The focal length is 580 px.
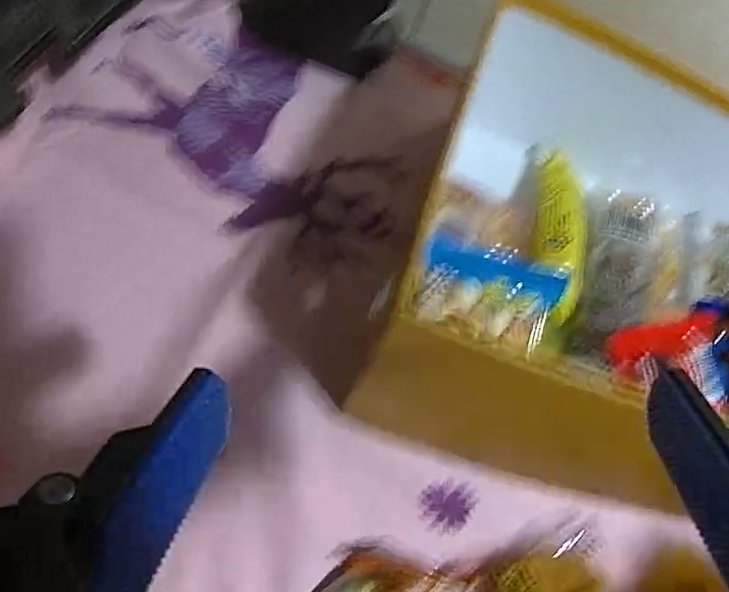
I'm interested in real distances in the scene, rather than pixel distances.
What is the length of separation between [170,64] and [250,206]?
124mm

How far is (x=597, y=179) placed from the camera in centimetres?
37.4

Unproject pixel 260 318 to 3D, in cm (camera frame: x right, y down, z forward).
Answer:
(-5.1, 1.2, 28.2)

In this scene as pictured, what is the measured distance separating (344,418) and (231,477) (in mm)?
60

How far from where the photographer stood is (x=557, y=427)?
20.0 centimetres

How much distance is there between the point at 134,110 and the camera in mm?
326

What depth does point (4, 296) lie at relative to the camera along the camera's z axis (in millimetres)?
252

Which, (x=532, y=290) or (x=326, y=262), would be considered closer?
(x=532, y=290)

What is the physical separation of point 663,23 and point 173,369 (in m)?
0.395

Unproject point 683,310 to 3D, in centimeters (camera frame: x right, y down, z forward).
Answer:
(19.9, 1.4, 32.3)

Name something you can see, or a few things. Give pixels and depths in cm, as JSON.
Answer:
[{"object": "pink patterned cloth", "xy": [82, 276], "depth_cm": 27.1}]

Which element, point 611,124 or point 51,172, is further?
point 611,124

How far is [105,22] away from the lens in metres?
0.282

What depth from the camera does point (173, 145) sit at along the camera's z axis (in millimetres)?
321

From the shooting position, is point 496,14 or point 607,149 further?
point 607,149

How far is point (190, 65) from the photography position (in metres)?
0.349

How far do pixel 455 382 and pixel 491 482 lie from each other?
10.4 centimetres

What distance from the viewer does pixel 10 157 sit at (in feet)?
0.939
